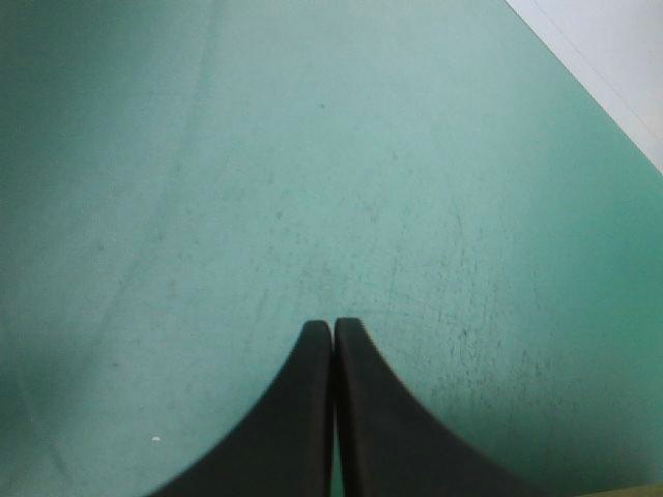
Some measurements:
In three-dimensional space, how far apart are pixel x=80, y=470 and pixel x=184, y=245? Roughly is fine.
11 cm
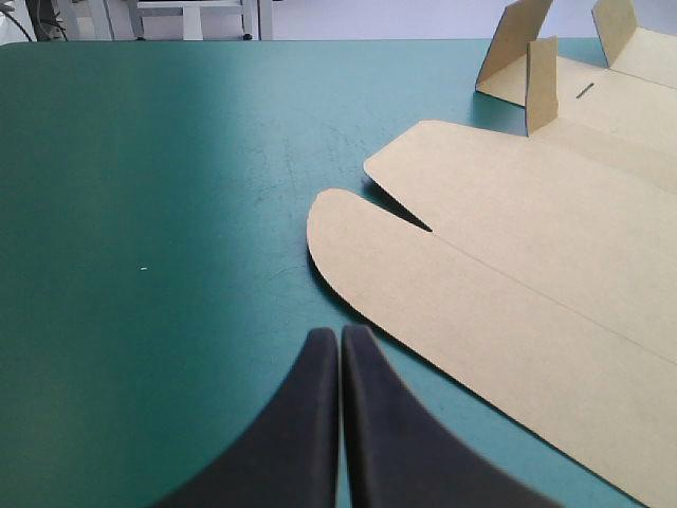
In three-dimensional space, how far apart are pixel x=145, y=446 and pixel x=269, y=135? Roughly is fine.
33 cm
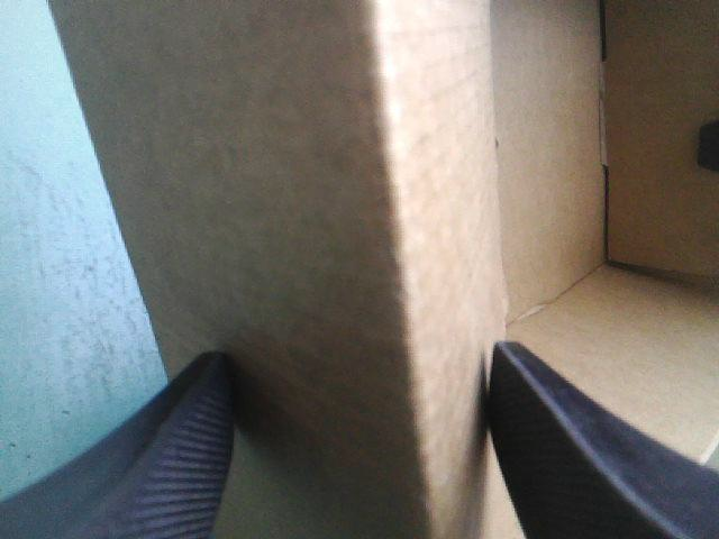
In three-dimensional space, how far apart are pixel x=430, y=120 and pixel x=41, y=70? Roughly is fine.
45 cm
